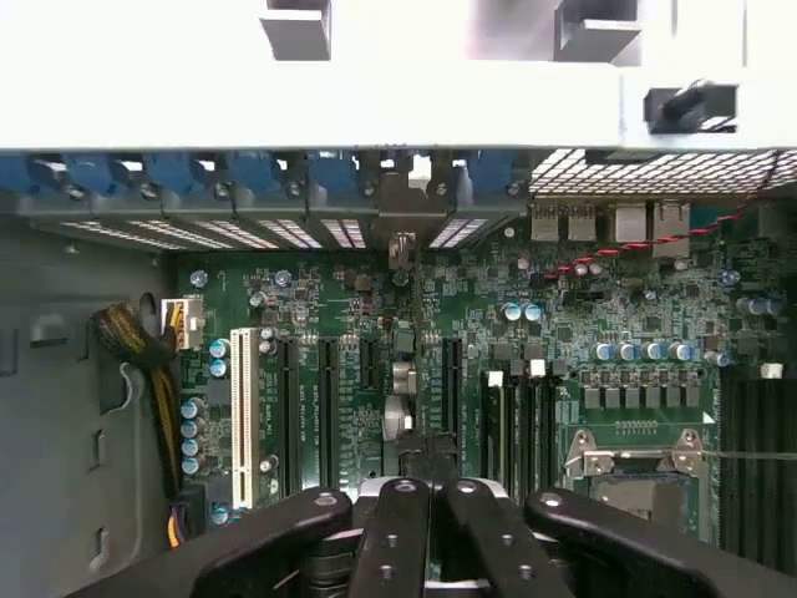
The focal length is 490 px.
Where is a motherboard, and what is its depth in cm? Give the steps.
Position in the image: (574, 379)
Opposite edges: (182, 365), (720, 384)
Size in pixels = √((720 − 182)² + (384 − 365)²) = 538 px
Physical size ≈ 27.4 cm
Distance = focal length × physical size / size in pixels = 490 × 27.4 / 538 = 25.0 cm
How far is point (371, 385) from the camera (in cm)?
24.0
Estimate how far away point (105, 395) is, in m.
0.192
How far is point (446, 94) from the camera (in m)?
0.097
